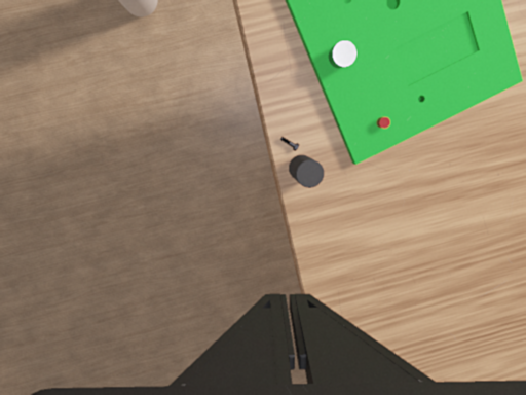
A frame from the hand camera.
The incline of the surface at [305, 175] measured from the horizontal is 0 deg.
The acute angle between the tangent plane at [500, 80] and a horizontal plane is 0 deg.
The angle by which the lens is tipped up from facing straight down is 15 deg.
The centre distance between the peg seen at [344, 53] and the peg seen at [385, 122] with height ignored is 3.3 inches.
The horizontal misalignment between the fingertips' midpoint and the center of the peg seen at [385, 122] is 6.2 inches.
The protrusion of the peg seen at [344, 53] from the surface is 0.7 inches.
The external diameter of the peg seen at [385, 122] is 0.5 inches.
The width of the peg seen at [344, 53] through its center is 0.9 inches.
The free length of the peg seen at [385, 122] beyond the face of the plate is 0.3 inches.
